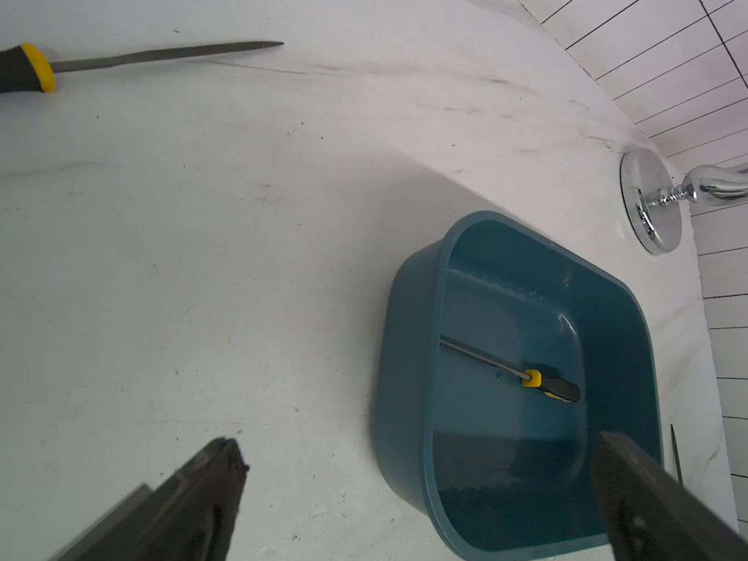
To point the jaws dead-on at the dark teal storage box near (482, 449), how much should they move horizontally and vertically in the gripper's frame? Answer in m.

0.056 meters to the right; 0.155 meters down.

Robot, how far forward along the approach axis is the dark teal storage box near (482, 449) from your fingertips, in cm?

11.0 centimeters.

